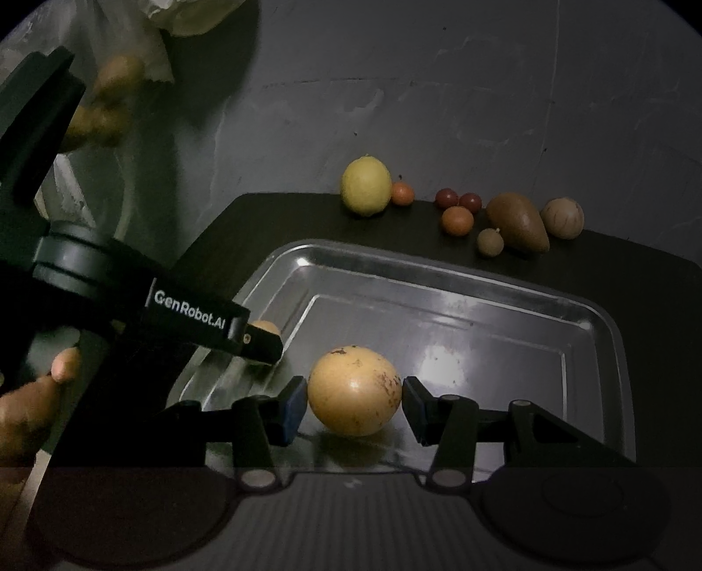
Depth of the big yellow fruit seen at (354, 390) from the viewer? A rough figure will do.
132 mm
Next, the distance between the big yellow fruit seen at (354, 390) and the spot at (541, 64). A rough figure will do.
327 mm
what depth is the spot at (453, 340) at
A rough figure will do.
222 mm
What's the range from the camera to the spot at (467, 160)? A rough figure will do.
305 mm
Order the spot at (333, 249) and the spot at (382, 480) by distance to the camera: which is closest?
The spot at (382, 480)
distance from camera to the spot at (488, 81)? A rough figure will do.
239 mm
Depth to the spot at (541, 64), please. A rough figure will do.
208 mm
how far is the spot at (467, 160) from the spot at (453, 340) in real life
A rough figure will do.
201 mm
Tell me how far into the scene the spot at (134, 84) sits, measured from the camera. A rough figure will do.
221 mm
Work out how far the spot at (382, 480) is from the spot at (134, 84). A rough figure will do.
383 mm
